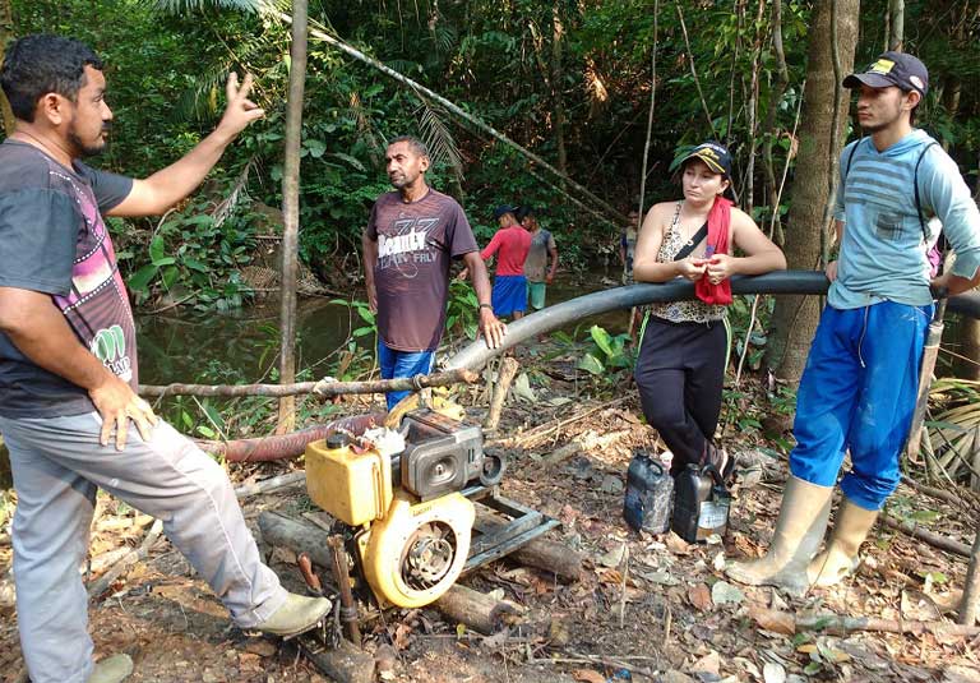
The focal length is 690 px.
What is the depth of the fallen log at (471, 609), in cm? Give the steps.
Edges: (433, 604), (520, 612)
Actual size ≈ 30.9 cm
Apparent size = √((520 − 433)² + (612 − 604)²) = 87 px
Distance = focal length × actual size ÷ apparent size = 690 × 30.9 ÷ 87 = 245.1 cm
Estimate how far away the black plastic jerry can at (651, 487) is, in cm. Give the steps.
Edges: (649, 453), (641, 532)
Actual size ≈ 36.3 cm
Apparent size = √((649 − 641)² + (532 − 453)²) = 79 px
Distance = focal length × actual size ÷ apparent size = 690 × 36.3 ÷ 79 = 317.1 cm
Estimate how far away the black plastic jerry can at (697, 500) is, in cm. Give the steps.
Edges: (695, 466), (695, 543)
Actual size ≈ 35.1 cm
Apparent size = 543 − 466 = 77 px
Distance = focal length × actual size ÷ apparent size = 690 × 35.1 ÷ 77 = 314.5 cm
